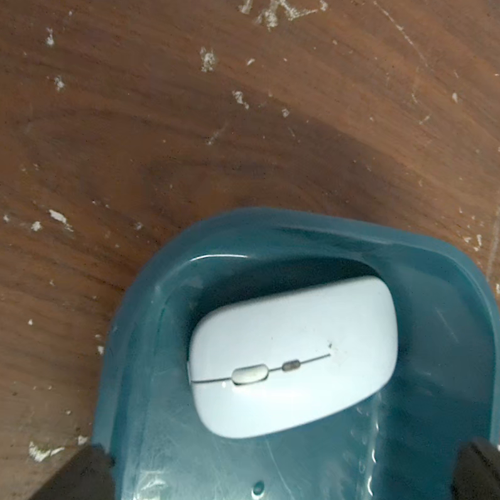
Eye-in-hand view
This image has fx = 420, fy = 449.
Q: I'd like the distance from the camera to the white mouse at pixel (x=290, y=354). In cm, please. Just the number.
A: 18
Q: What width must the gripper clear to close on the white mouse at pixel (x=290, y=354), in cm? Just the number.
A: 5
